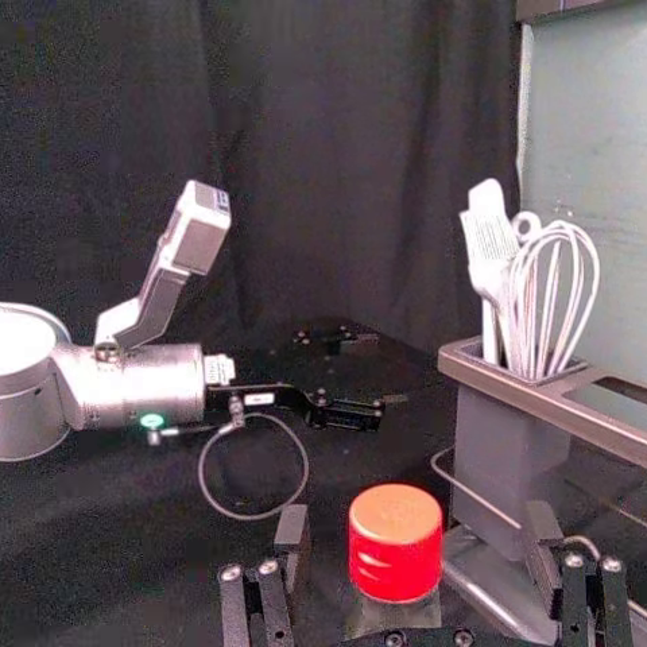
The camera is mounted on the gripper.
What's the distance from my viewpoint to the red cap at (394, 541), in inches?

5.9 inches

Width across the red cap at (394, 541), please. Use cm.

2.9 centimeters

